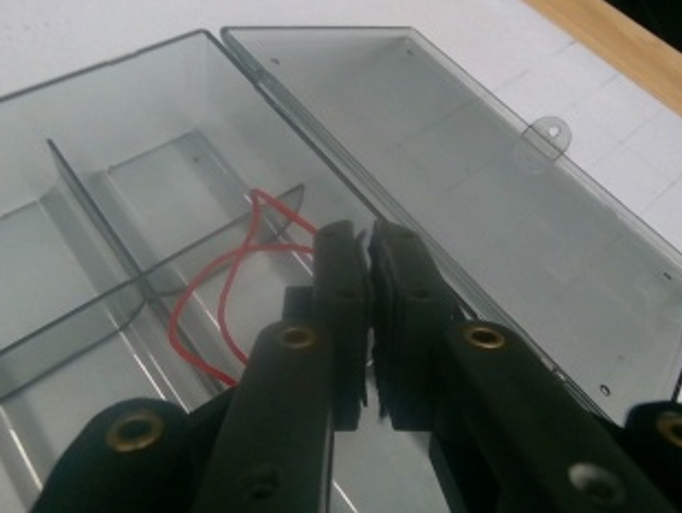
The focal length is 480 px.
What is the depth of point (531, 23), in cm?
27.9
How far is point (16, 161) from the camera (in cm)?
15.1
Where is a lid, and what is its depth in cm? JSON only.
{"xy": [564, 271], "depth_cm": 18.9}
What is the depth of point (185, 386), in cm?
14.3
